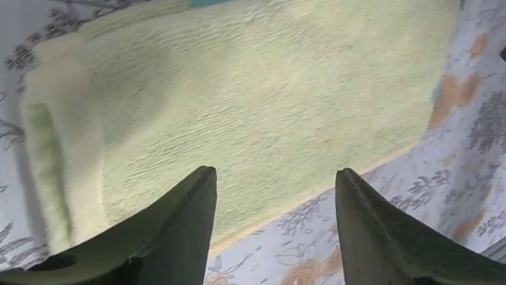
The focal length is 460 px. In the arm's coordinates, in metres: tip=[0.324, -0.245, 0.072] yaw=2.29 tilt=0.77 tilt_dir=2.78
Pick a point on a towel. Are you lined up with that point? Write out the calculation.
Towel: pixel (269, 85)
Spot straight below the gripper: (194, 116)
Offset right in the image: about 0.037 m
Offset up in the image: about 0.002 m
Image right, in the arm's axes = (cos(yaw), sin(yaw)) = (cos(2.29), sin(2.29)) = (-0.659, 0.752)
Image up, in the arm's axes = (-sin(yaw), cos(yaw)) = (-0.752, -0.659)
Move = offset right * image right + offset up * image up = 0.037 * (-0.659, 0.752) + 0.002 * (-0.752, -0.659) = (-0.026, 0.027) m
New position = tip + move = (0.324, -0.245) + (-0.026, 0.027) = (0.298, -0.218) m
Length of the move = sqrt((-0.026)^2 + 0.027^2) = 0.037 m
Lined up (within 0.02 m)? 0.037 >= 0.02, so no
